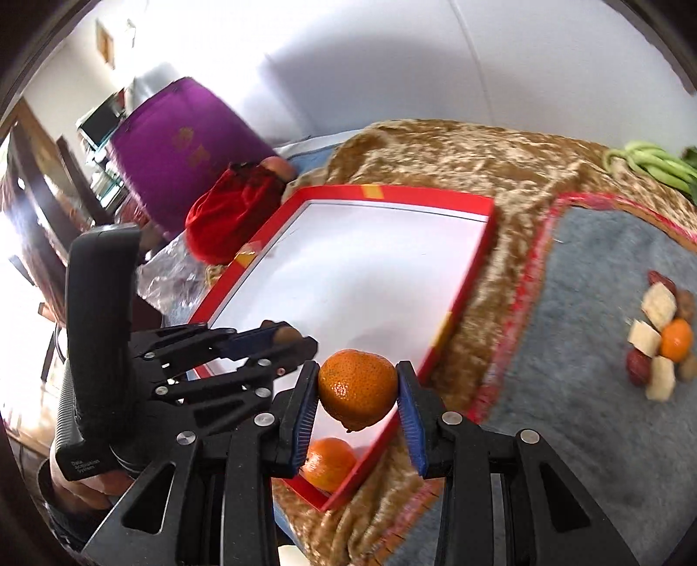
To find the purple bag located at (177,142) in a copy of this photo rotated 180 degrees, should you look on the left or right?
Right
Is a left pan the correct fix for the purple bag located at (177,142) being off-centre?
Yes
